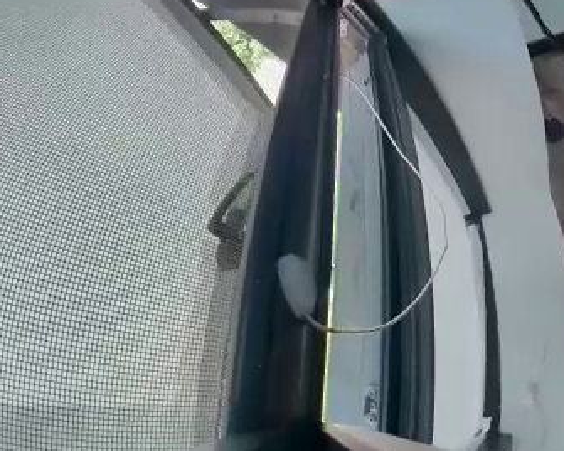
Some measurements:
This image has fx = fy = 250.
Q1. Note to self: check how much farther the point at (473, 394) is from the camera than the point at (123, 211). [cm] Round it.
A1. Approximately 16 cm

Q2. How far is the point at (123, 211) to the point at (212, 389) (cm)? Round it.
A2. Approximately 30 cm

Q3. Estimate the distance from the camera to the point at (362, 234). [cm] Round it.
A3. Approximately 31 cm

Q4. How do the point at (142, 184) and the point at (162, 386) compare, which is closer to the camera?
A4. The point at (162, 386)

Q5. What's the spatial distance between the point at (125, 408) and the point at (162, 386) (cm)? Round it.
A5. Approximately 6 cm

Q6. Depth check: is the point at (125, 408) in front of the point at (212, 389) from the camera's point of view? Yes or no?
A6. Yes

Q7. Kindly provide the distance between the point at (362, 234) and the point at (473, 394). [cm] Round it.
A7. Approximately 69 cm

